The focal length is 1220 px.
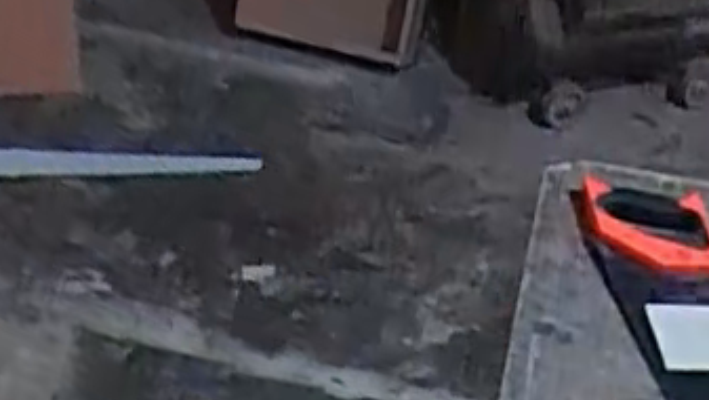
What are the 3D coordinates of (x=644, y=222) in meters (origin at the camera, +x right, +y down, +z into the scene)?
(0.273, 0.020, 1.132)

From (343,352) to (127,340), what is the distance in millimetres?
370

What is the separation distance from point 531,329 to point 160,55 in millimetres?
1946

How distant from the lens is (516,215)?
7.908ft

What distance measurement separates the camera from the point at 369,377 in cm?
211.6

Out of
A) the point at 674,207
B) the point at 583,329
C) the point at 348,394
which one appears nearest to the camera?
the point at 583,329

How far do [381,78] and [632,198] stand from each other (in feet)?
4.910

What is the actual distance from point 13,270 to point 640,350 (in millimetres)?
1560

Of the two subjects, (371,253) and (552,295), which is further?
(371,253)

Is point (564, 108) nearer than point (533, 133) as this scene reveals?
No

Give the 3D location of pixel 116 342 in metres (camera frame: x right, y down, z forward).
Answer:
(-0.397, 0.240, 2.115)

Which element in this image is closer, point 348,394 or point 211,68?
point 348,394

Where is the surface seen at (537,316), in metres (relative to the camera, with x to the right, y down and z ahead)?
(0.152, 0.097, 1.010)

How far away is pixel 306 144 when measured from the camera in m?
2.542

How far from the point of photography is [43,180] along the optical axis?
8.007 ft

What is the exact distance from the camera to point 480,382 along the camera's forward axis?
2.072m

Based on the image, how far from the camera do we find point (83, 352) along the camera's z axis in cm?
209.0

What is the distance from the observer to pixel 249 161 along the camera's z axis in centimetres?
254.8

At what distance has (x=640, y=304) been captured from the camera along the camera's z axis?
1049 millimetres

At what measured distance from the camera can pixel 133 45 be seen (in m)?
2.818

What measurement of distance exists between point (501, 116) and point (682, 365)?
5.476 ft

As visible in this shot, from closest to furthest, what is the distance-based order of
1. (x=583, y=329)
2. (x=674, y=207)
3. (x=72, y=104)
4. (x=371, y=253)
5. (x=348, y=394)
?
(x=583, y=329)
(x=674, y=207)
(x=348, y=394)
(x=371, y=253)
(x=72, y=104)

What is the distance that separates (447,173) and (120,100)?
2.454 feet
